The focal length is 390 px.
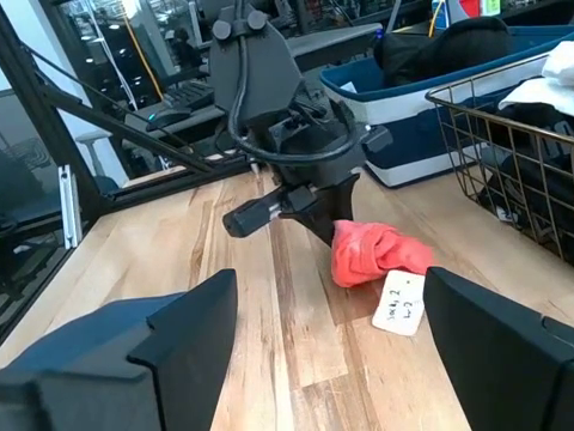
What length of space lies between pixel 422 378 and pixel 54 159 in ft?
2.373

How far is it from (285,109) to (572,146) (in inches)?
7.56

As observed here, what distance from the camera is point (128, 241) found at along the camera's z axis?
0.629 metres

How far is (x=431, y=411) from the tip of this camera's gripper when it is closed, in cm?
17.5

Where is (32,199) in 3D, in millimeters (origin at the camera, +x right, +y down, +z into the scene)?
(-1671, -106, 2588)

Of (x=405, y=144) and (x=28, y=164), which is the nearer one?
(x=405, y=144)

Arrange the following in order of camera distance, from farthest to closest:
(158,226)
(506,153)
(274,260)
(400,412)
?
1. (158,226)
2. (274,260)
3. (506,153)
4. (400,412)

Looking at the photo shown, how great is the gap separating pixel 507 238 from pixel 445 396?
0.603ft

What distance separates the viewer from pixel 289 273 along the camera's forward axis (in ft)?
1.340

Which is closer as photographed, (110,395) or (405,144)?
(110,395)

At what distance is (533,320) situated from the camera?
7.1 centimetres

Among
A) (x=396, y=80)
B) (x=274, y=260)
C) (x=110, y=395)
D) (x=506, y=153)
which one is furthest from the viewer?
(x=396, y=80)

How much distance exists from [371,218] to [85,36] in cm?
368.8

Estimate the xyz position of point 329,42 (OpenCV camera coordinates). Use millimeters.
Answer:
(127, -512, 1142)

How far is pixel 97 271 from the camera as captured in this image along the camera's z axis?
562mm

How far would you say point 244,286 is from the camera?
16.19 inches

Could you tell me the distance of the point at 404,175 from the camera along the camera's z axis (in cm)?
49.8

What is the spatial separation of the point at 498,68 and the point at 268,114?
0.290 meters

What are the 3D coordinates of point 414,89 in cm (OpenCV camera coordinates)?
(14.0, -13.9, 42.0)

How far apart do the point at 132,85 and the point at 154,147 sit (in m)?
3.136

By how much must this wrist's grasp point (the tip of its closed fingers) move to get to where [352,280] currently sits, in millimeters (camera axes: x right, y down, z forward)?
(44, 39, 232)

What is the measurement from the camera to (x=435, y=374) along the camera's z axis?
0.828ft

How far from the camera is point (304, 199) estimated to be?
0.356 m

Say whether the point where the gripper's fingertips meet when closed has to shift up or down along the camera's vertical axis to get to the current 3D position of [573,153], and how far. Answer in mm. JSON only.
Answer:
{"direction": "up", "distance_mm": 59}

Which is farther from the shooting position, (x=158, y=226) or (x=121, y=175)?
(x=121, y=175)

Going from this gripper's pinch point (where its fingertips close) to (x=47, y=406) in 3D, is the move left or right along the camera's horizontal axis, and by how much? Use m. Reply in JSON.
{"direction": "left", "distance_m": 0.036}

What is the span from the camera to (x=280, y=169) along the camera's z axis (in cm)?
35.9
